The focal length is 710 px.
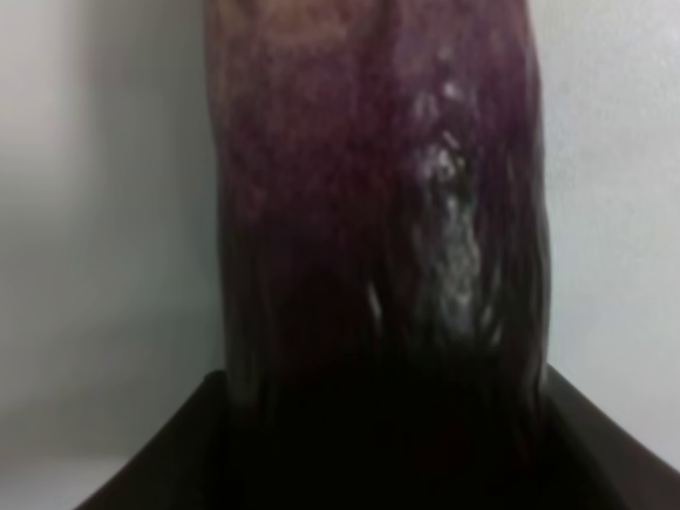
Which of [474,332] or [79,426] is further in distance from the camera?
[79,426]

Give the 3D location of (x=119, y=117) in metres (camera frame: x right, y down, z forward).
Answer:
(-0.031, -0.019, 0.101)

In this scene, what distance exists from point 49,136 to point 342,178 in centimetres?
4.9

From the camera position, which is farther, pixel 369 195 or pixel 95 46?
pixel 95 46

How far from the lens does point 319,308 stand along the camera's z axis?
80 mm

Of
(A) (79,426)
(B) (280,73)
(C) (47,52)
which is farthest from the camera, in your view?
(A) (79,426)

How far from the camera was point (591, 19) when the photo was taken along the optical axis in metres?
0.101

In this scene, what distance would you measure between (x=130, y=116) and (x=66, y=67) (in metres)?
0.010

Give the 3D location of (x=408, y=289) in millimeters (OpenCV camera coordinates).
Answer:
(7, 4, 78)

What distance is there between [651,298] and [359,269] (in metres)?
0.070

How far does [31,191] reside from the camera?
0.341 feet

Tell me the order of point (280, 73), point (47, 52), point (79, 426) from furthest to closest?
point (79, 426)
point (47, 52)
point (280, 73)

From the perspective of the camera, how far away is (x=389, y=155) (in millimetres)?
75

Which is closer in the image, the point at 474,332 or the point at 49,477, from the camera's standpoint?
the point at 474,332

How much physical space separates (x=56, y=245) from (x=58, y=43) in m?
0.029

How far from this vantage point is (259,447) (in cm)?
8.7

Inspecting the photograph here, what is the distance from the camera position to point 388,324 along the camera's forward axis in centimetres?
7.9

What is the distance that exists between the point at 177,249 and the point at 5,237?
0.079ft

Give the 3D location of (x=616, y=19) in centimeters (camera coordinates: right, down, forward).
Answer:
(3.9, -3.4, 10.2)

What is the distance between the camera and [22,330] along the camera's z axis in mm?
113

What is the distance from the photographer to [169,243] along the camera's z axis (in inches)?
4.33

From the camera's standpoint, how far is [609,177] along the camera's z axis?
11.2 centimetres

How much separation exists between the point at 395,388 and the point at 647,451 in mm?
33
